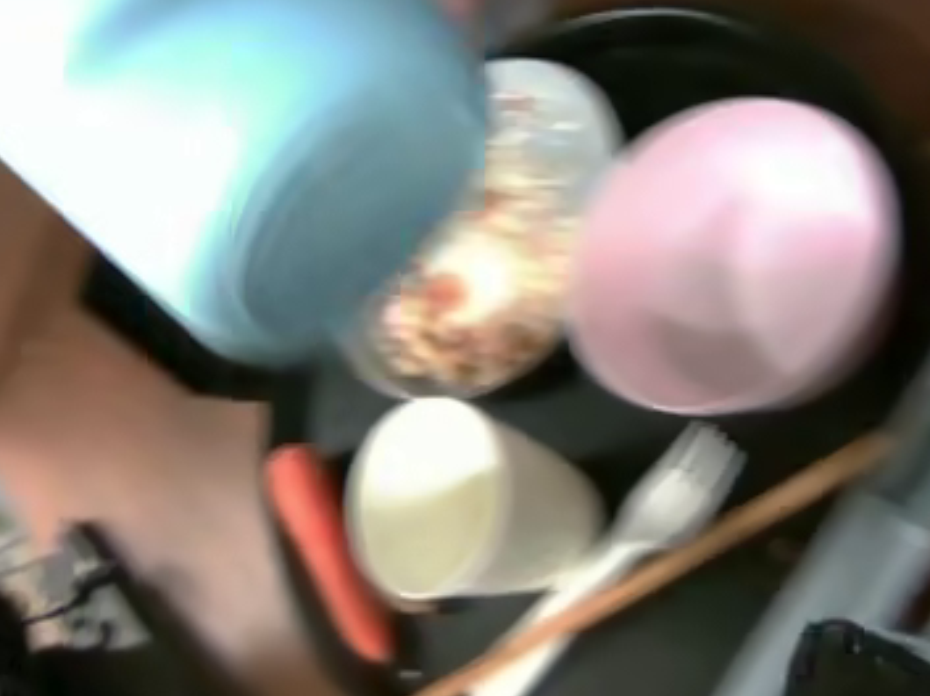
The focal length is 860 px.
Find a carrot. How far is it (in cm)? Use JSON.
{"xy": [304, 496], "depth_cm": 46.4}
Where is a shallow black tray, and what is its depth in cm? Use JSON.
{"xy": [673, 59], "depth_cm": 40.5}
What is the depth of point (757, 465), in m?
0.325
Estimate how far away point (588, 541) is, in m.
0.359
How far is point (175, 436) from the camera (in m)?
0.634
